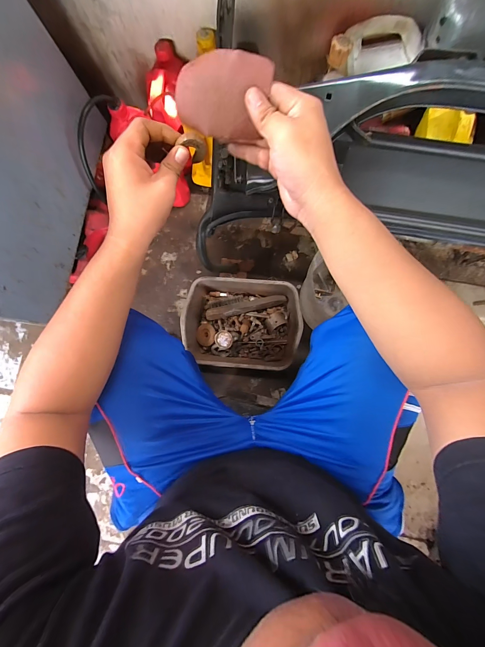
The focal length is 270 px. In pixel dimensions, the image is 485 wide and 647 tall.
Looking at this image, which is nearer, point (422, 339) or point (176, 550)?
point (176, 550)

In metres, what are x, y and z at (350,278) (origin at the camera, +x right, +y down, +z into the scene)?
(0.121, -0.050, 0.302)

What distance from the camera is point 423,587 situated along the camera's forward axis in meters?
0.18

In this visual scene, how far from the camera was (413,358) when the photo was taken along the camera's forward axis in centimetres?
29.8

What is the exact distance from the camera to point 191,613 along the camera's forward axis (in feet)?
0.60

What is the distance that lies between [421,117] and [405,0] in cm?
21.1

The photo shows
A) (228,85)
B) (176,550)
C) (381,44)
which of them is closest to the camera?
(176,550)

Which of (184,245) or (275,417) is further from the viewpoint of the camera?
(184,245)

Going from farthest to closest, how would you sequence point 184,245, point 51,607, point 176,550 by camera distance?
1. point 184,245
2. point 176,550
3. point 51,607

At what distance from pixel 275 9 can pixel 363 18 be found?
0.19 metres

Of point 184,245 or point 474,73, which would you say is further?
point 184,245

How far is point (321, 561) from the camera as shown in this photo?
0.23 m

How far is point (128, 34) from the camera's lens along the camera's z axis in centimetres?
70.0

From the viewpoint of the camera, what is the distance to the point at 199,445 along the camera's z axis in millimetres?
437

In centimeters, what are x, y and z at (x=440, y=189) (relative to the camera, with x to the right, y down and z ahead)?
(44.9, -30.5, 61.2)

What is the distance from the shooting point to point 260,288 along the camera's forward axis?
82.2 cm

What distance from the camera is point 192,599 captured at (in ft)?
0.63

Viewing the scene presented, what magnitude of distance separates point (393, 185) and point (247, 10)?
0.52m

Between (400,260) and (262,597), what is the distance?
0.30 metres

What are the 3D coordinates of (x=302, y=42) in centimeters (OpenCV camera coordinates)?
(14.6, -68.2, 65.4)

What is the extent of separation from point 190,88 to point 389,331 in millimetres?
335

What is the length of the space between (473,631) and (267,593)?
120 mm

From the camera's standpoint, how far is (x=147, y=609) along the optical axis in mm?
183
